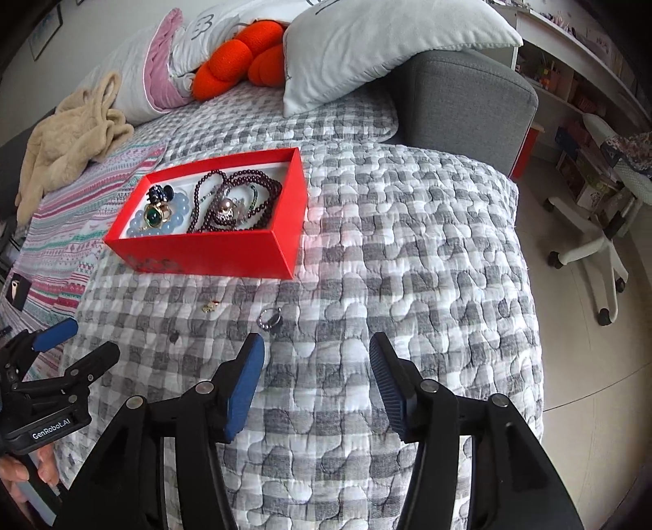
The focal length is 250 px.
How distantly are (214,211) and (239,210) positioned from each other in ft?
0.074

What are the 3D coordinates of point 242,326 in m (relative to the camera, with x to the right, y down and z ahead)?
(-0.056, 0.037, 0.175)

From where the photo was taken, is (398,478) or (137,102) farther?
(137,102)

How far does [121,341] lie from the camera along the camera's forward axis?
176 millimetres

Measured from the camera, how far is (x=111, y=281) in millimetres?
216

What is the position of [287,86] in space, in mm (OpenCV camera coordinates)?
(-51, -308, 321)

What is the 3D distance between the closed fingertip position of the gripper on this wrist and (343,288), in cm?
6.2

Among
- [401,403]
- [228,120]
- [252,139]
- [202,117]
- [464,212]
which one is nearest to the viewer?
[401,403]

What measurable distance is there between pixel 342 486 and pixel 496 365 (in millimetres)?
132

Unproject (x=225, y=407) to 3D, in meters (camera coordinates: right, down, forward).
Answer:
(-0.030, 0.042, 0.068)

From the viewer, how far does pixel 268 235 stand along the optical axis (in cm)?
14.4

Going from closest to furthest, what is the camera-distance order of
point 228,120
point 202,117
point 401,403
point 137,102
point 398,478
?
1. point 401,403
2. point 398,478
3. point 228,120
4. point 202,117
5. point 137,102

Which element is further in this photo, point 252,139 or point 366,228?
point 252,139

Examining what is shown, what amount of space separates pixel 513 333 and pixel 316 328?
156 mm

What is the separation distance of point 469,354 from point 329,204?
17.5cm

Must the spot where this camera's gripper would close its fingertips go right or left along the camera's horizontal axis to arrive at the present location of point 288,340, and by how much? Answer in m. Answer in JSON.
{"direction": "left", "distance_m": 0.022}

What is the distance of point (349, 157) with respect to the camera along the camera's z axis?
0.264m

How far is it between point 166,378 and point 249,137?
1.193 ft

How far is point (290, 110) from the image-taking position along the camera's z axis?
1.174 ft

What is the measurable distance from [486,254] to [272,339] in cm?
19.0

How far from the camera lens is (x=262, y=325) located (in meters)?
0.173

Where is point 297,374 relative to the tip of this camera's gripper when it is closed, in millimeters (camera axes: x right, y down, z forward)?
(-15, 27, 24)

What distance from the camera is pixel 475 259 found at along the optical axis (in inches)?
7.11

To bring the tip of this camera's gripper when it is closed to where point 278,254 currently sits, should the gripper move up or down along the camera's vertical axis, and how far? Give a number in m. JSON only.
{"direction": "up", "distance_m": 0.050}

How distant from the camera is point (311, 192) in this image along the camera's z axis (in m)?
0.240

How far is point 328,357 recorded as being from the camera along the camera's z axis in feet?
0.516

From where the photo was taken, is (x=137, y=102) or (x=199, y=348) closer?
(x=199, y=348)
